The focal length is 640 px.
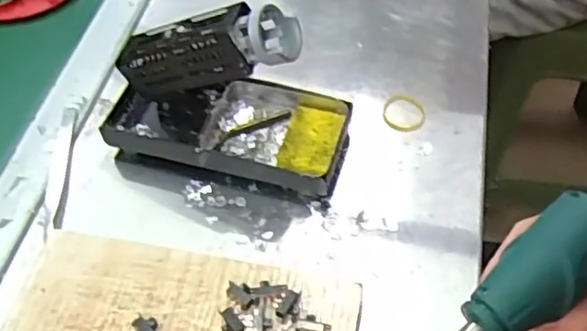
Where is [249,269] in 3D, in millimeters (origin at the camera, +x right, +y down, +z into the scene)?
(-27, 64, 392)

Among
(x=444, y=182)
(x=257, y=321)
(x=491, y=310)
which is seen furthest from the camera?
(x=444, y=182)

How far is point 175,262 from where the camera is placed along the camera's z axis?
39.5cm

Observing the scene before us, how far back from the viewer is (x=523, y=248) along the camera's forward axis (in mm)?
316

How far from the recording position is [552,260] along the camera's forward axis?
0.31m

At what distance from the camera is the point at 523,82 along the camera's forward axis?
1002mm

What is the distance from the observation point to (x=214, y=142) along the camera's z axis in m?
0.46

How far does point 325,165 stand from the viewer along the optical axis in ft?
1.45

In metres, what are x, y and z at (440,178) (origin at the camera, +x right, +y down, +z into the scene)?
(0.105, 0.009, 0.455)

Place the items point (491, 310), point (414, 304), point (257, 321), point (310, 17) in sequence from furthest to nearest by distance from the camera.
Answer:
point (310, 17)
point (414, 304)
point (257, 321)
point (491, 310)

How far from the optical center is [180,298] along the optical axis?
1.249 feet

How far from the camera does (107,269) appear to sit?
395 mm

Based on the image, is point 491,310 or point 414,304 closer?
point 491,310

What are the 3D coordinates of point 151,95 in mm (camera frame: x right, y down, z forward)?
(-96, -48, 442)

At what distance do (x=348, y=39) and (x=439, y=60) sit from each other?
7.7 centimetres

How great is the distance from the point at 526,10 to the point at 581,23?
117 millimetres

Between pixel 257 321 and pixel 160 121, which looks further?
pixel 160 121

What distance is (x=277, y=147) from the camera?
0.46m

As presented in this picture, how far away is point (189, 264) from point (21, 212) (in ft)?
0.44

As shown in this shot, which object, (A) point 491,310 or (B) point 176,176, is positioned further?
(B) point 176,176

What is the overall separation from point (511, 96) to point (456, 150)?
0.60 metres

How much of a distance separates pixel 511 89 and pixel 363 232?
2.205 ft

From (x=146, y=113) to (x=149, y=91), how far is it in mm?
40
